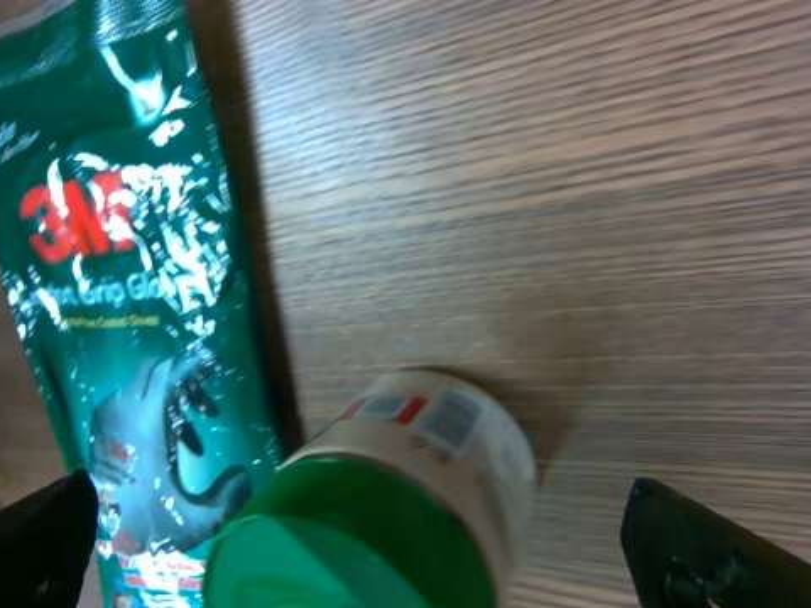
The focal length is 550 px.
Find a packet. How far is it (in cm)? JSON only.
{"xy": [73, 92], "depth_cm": 19.7}
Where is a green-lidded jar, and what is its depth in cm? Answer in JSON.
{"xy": [386, 517], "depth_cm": 11.0}
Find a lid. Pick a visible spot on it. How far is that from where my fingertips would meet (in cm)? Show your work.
Where the fingertips would meet: at (358, 503), depth: about 9.5 cm
Lid: at (343, 541), depth: about 10.6 cm
Forward = object depth - fingertip depth = 10.6 - 9.5 = 1.1 cm
Right of the fingertips: about -0.3 cm
Down from the fingertips: about 1.1 cm
Distance = sqrt(forward^2 + right^2 + down^2) = sqrt(1.1^2 + (-0.3)^2 + 1.1^2) = 1.6 cm
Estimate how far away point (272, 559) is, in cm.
11.5
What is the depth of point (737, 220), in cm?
13.4
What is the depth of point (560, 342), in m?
0.161
